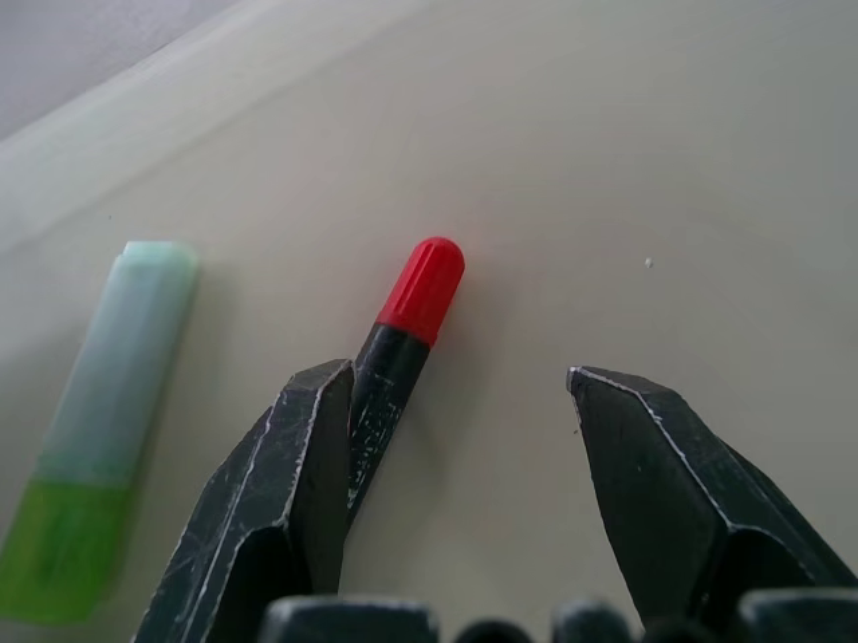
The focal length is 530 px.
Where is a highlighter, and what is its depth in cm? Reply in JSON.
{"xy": [99, 422], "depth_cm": 13.3}
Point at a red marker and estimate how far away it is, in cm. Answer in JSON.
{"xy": [398, 362], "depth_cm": 13.2}
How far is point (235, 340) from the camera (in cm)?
14.4
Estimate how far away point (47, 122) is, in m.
0.176
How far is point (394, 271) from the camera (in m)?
0.148
